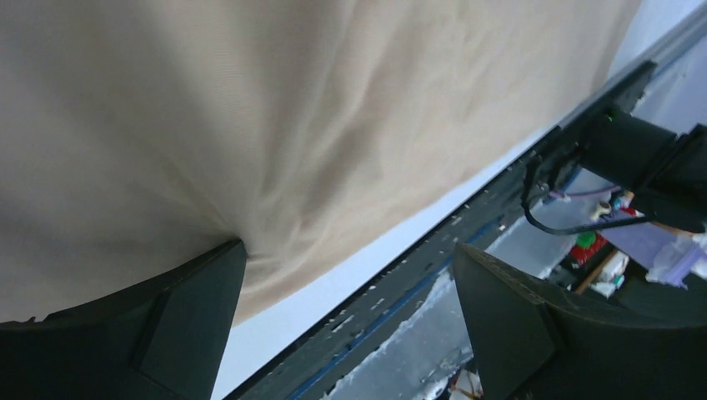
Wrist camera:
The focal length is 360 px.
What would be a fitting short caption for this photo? Gripper over beige cloth on a white surface
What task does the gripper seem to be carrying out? Handling or folding fabric
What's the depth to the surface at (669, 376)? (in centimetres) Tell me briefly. Around 5.1 cm.
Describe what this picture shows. A tilted close-up shows two dark gripper fingers over a wrinkled beige cloth on a white surface, with a dark rail, a black device and some clutter off to the right.
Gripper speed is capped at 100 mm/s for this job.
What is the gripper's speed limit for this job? 100 mm/s
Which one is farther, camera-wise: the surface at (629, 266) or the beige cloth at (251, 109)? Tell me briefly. The surface at (629, 266) is the more distant one.
